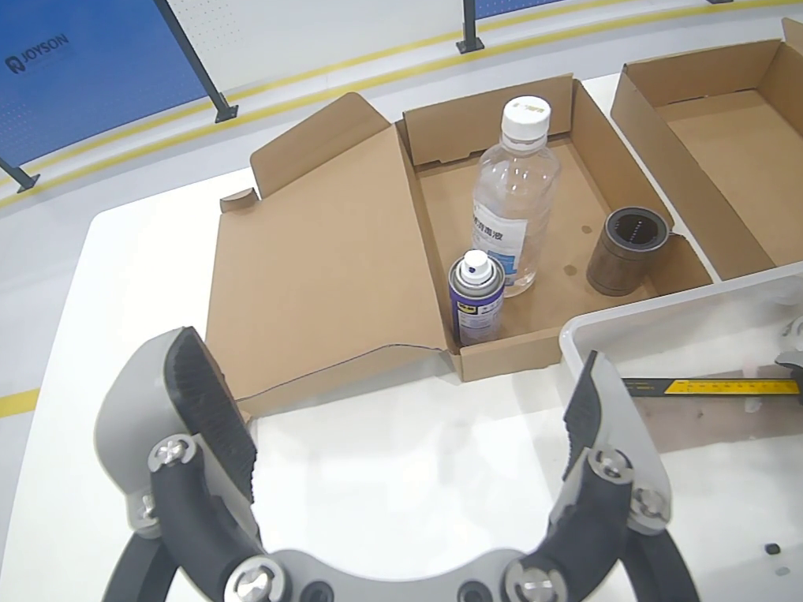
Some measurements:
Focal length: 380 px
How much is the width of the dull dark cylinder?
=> about 51 millimetres
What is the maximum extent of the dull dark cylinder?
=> about 83 millimetres
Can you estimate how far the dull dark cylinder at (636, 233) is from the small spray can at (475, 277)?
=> about 171 millimetres
